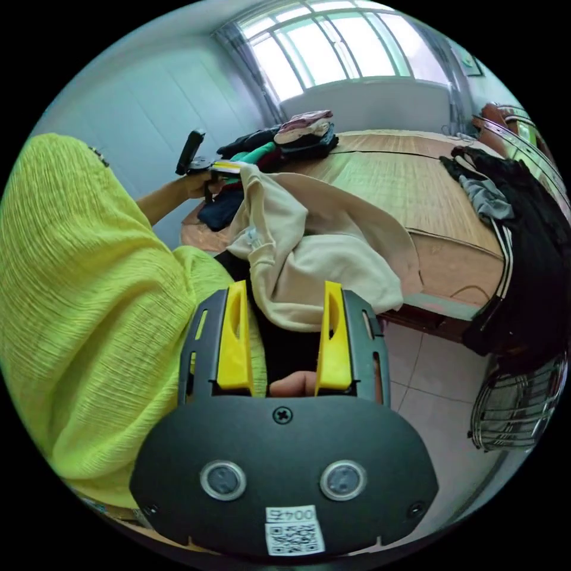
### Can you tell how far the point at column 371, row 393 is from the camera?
around 2.1 inches

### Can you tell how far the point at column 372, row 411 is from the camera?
around 1.7 inches

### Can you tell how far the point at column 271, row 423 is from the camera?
around 1.7 inches

